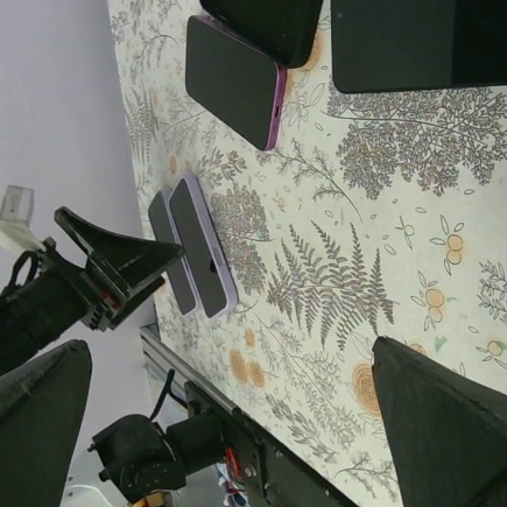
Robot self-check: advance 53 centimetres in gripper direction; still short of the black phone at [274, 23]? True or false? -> False.
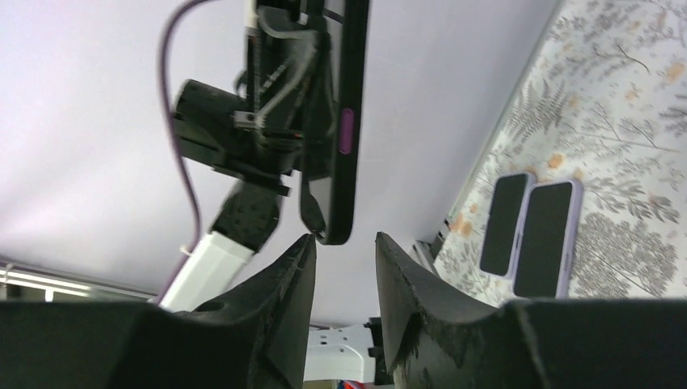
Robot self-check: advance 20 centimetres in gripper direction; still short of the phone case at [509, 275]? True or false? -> False.
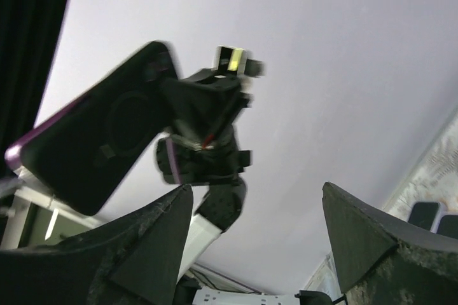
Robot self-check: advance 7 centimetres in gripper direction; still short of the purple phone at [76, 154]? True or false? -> False.
